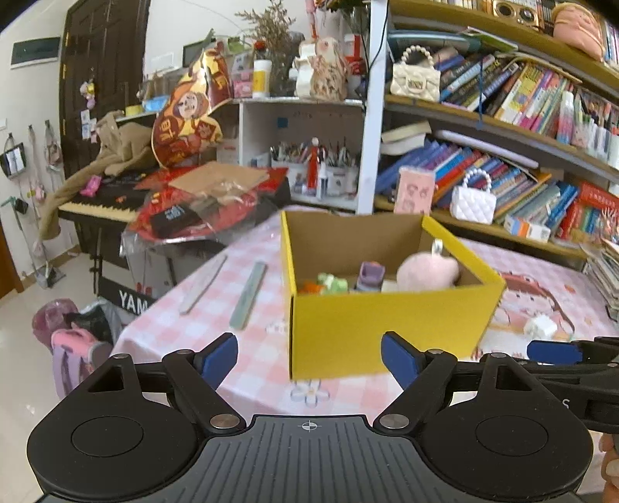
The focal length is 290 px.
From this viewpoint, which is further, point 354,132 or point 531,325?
point 354,132

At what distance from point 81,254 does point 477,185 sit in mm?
2758

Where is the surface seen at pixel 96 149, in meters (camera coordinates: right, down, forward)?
(-1.398, -0.765, 1.382)

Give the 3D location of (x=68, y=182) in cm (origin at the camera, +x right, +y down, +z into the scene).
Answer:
(-93.8, -32.7, 78.8)

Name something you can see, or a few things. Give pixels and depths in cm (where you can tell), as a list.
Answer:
- white plug (540,327): 33.4 cm
- purple toy (370,273): 42.5 cm
- yellow cardboard box (387,325)
- keyboard (101,210): 72.2 cm
- pink plush (428,273): 33.0 cm
- green toy (333,283): 39.1 cm

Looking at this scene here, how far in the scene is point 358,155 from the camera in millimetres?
893

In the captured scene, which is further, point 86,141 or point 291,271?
point 86,141

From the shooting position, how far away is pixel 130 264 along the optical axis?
1224 millimetres

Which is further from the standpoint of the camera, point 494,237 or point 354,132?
point 354,132

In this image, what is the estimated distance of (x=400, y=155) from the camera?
0.73 metres

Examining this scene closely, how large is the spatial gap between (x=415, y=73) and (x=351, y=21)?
0.33 metres

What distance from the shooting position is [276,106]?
3.111 feet

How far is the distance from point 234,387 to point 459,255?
0.32 metres

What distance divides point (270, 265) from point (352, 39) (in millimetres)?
681

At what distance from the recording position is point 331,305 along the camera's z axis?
0.24 metres

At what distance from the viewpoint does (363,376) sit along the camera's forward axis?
30.3 centimetres

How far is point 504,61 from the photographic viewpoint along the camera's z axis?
483 mm

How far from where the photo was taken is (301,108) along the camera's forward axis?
0.95m
